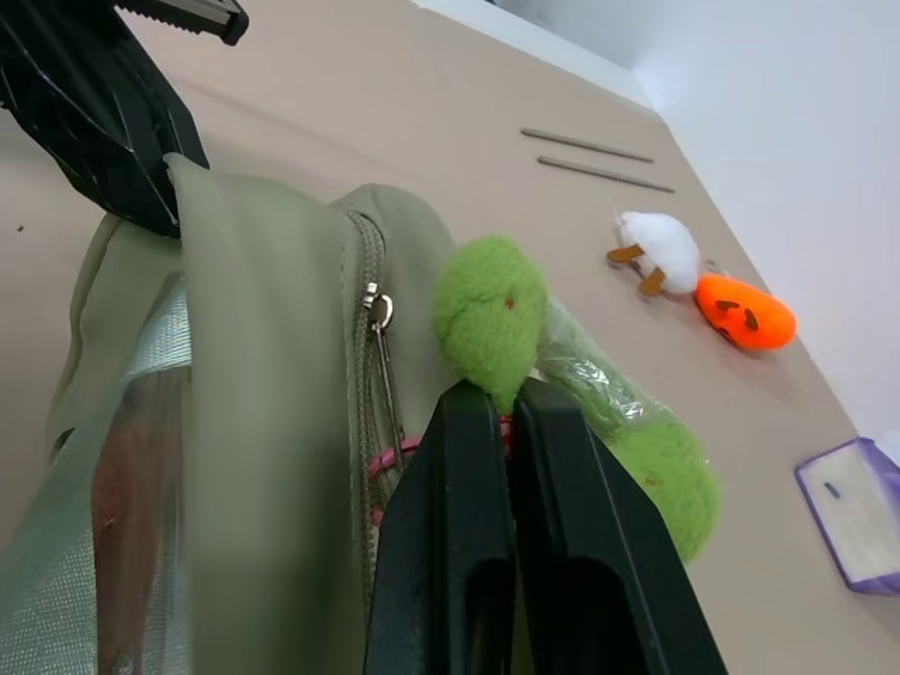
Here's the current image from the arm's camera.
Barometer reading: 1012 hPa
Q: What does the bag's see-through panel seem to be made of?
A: Mesh fabric
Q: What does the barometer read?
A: 1012 hPa
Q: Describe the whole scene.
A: Black gripper fingers hold a fuzzy toy by its middle, next to a zippered bag that another black gripper is touching. Two thin sticks, a white plush toy, an orange plush toy and a purple-edged item lie further back on a beige surface. A pale wall is behind them.
Q: Planning a pinch grasp on the fuzzy lime-green keychain at (492, 317): how wide is it in cm? No need to be exact. Leave out the unit.
A: 2
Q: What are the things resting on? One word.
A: Table
